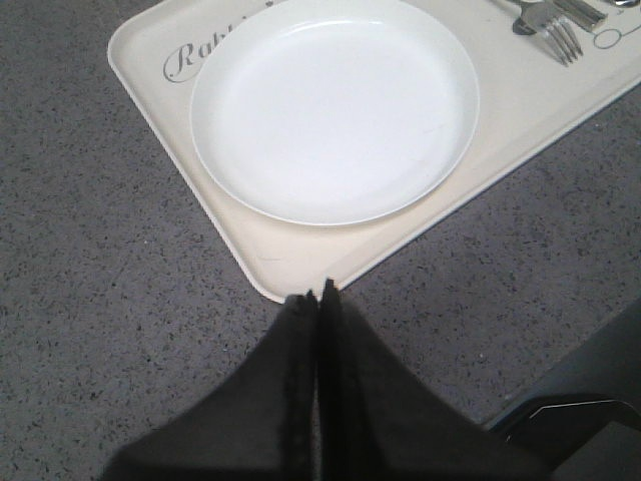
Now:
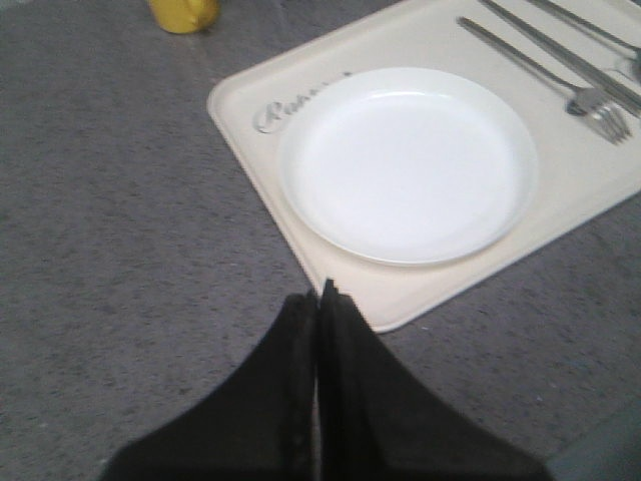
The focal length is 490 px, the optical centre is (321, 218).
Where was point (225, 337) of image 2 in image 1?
[141, 324]
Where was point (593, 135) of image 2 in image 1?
[538, 56]
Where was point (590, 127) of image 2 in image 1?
[538, 48]
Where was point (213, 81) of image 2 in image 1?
[114, 24]
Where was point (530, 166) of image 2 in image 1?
[469, 99]
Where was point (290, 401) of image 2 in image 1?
on the gripper
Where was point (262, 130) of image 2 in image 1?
[173, 79]
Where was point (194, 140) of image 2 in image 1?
[93, 98]
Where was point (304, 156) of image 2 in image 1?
[219, 107]
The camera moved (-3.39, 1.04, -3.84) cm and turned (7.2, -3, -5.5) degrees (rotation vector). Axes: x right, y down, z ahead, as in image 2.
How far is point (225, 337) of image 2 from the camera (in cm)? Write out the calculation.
In image 1: (141, 324)
Lens distortion: small
Without the rotation = (141, 324) rotated by (-7.2, 3, 5.5) degrees = (152, 371)
Parallax in x = 152 - 225 = -73 px
Pixels from centre = 152 - 321 = -169 px
Depth = (focal length * move right - pixels from centre * move ahead) / parallax = (490 * (-3.39) - (-169) * (-3.84)) / (-73) = (-1661.1 - 648.96) / (-73) = -2310.06 / (-73) = 31.6 cm
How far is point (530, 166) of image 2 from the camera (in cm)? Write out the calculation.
In image 1: (469, 99)
Lens distortion: small
Without the rotation = (469, 99) rotated by (-7.2, 3, 5.5) degrees = (502, 177)
Parallax in x = 502 - 530 = -28 px
Pixels from centre = 502 - 321 = 181 px
Depth = (focal length * move right - pixels from centre * move ahead) / parallax = (490 * (-3.39) - 181 * (-3.84)) / (-28) = (-1661.1 - (-695.04)) / (-28) = -966.06 / (-28) = 34.5 cm
